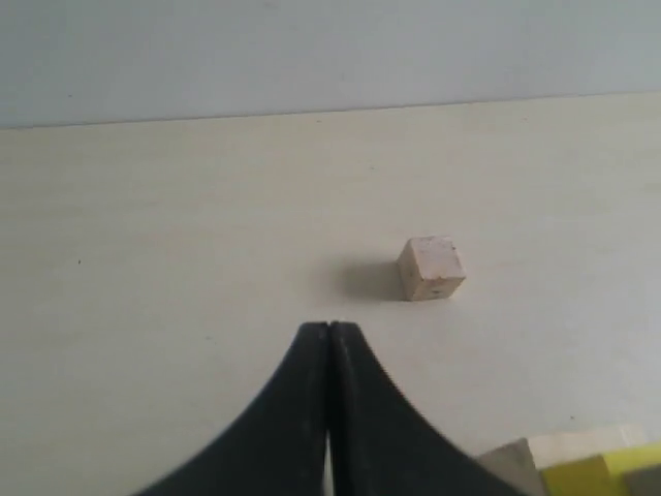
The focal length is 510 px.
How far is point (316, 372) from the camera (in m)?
0.092
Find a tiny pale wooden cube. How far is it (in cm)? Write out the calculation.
Location: (432, 273)
Endpoints: (423, 236), (438, 297)
Size in the image = sqrt((438 - 423)^2 + (297 - 236)^2) = 63 px
True size: about 5.3 cm
Distance = focal length * true size / size in the image = 510 * 5.3 / 63 = 42.9 cm
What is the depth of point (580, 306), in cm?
45.2
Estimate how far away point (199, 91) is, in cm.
47.9
